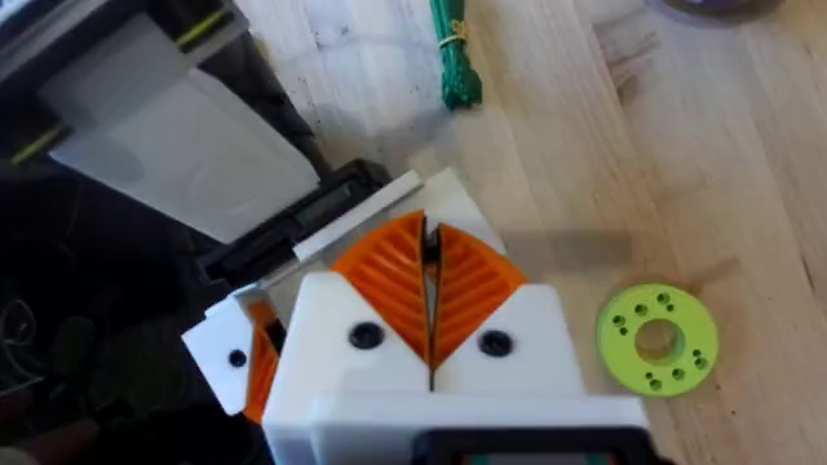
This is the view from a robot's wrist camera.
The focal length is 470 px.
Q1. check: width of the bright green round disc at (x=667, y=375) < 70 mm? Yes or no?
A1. no

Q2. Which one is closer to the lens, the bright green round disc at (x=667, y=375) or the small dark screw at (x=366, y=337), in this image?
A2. The small dark screw is closest.

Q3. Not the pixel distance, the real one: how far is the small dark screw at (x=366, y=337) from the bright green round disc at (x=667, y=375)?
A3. Best guess: 0.321 m.

